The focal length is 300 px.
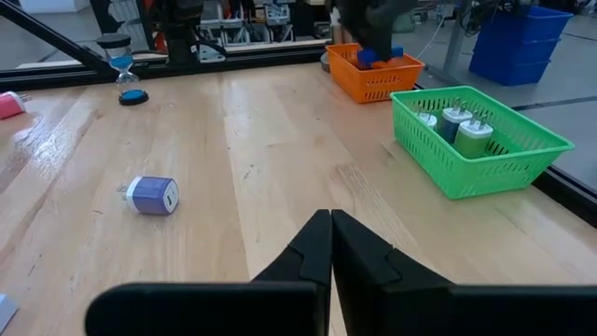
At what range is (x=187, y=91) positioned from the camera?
0.539 m

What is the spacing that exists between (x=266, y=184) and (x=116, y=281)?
0.514 ft

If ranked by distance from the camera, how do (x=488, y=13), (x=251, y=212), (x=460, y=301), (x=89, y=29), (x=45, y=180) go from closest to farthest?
(x=460, y=301) < (x=251, y=212) < (x=45, y=180) < (x=488, y=13) < (x=89, y=29)

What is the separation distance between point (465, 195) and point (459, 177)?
31mm

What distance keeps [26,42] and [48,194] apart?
426.7 cm

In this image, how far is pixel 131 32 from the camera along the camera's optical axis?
230.0 cm

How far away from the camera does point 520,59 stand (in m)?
2.570

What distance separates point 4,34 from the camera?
335.6cm

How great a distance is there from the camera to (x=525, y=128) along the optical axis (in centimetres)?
30.8

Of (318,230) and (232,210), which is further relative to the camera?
(232,210)

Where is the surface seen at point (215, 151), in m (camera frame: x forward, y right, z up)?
(0.375, -0.105, 0.022)

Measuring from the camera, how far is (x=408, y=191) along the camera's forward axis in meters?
0.308

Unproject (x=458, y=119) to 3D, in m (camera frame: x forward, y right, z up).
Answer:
(0.356, 0.188, 0.059)

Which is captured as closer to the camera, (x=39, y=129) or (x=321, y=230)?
(x=321, y=230)

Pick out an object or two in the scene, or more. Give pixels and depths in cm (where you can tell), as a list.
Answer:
- purple-and-white charger (153,195): 26.9 cm
- green tray (522,149)

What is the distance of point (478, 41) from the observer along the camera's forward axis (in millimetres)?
2867

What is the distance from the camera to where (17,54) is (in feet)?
10.224

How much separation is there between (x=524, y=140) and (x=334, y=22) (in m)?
0.387
